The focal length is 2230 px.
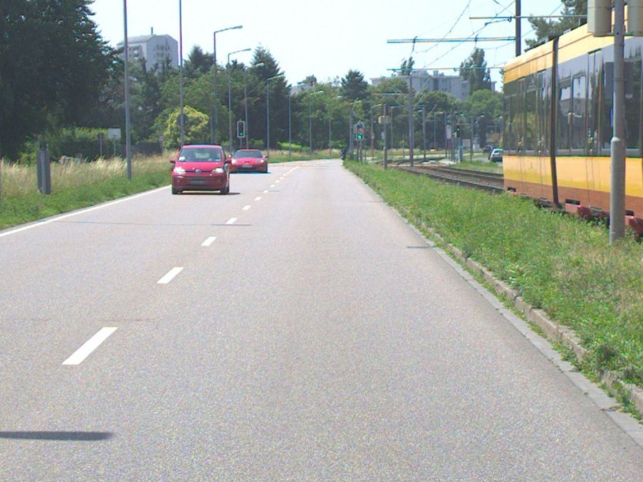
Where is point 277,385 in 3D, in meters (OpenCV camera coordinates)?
(-0.28, 0.92, 14.44)

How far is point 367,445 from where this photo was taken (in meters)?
11.6

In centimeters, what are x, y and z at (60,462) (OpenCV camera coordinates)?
(-128, 108, 1098)

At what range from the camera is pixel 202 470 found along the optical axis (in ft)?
35.4

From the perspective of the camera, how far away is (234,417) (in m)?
12.8

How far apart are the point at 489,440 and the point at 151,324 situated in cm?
759

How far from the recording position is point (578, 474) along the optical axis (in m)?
10.5

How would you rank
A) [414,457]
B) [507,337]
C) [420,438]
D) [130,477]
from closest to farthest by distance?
1. [130,477]
2. [414,457]
3. [420,438]
4. [507,337]

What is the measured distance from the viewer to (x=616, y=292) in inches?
770

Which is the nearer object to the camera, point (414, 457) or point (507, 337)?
point (414, 457)

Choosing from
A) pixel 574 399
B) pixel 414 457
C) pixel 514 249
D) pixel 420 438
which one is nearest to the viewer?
pixel 414 457

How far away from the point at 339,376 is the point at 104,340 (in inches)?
125

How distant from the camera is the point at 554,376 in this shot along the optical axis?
49.2ft

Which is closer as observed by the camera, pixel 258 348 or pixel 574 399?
pixel 574 399

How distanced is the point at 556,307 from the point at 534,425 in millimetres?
6855

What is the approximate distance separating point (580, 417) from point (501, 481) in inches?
103

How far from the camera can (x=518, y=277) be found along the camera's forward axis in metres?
23.3

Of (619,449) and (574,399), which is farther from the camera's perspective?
(574,399)

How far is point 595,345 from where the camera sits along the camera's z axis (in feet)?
52.8

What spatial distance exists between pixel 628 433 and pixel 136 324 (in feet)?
25.1

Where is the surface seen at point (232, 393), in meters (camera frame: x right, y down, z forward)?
(-0.55, 0.94, 13.94)

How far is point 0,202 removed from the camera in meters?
40.9

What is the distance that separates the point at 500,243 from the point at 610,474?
56.5 feet
